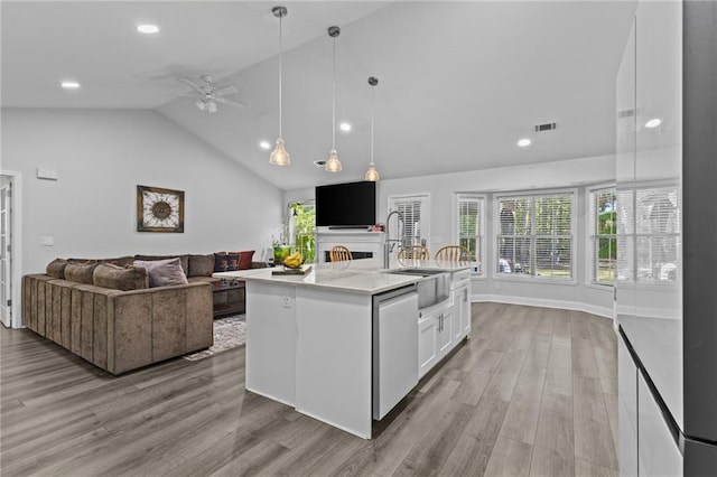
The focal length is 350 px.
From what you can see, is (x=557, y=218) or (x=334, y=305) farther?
(x=557, y=218)

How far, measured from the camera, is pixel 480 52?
3.71 m

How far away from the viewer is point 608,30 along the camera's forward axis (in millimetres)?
3178

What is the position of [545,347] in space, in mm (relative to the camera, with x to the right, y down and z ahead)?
(1983, 1161, 3754)

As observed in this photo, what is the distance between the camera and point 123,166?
18.4 feet

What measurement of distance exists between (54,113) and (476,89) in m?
5.61

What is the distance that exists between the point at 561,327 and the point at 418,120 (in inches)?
134

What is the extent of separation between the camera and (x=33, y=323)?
14.0 ft

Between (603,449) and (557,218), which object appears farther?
(557,218)

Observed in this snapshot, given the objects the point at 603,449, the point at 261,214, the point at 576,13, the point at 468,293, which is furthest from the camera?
the point at 261,214

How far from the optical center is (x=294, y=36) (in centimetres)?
361

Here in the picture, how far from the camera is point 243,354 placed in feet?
11.6

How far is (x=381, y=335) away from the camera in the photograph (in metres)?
2.11

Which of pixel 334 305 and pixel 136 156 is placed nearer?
pixel 334 305

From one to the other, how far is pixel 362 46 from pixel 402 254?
8.04ft

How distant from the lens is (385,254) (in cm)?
326

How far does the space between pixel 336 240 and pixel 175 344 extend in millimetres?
4452

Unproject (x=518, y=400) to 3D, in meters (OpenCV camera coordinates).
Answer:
(1.15, 1.17, 2.55)

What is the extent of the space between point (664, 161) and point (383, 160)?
5832mm

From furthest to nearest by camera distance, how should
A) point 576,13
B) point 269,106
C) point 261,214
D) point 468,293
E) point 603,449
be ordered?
1. point 261,214
2. point 269,106
3. point 468,293
4. point 576,13
5. point 603,449

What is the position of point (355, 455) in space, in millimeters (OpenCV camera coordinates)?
(-15, 1172, 1909)

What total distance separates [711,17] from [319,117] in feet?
17.2

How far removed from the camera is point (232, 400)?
2535 millimetres
